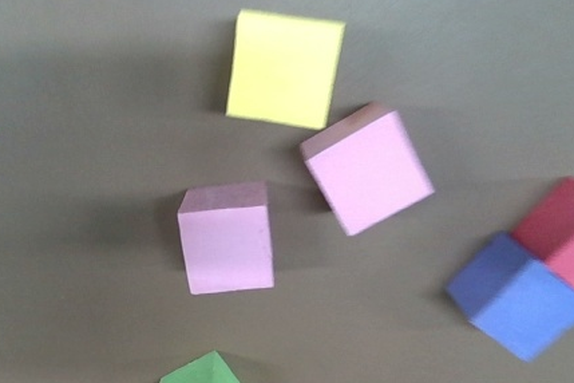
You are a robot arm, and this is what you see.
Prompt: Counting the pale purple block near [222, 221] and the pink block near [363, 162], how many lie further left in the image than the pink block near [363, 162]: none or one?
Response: one

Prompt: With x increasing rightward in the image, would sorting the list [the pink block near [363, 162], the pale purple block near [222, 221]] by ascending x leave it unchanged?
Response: no

